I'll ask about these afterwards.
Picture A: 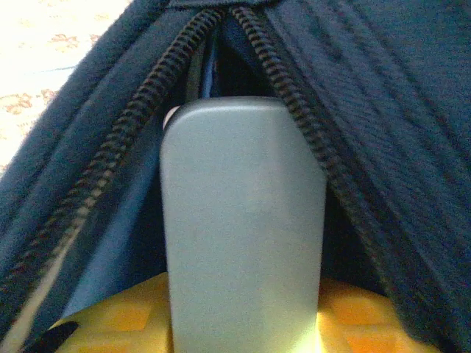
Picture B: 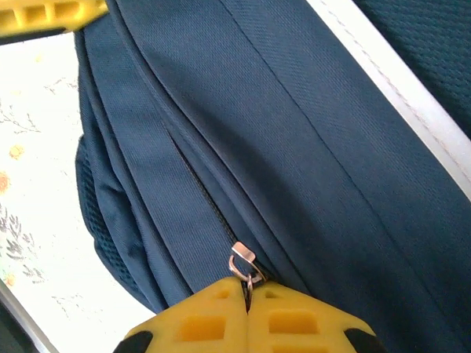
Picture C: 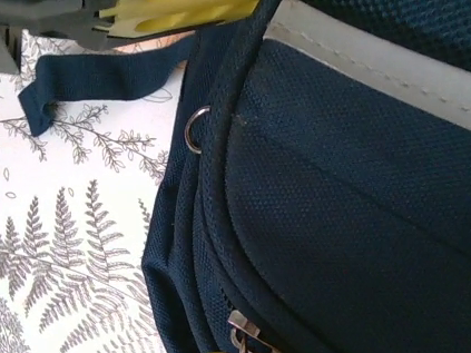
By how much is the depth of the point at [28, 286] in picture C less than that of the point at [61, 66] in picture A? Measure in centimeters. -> 40.5 cm
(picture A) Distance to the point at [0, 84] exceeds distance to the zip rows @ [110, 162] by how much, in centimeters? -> around 54.2 cm
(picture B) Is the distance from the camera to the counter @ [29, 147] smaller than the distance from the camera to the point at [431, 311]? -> no
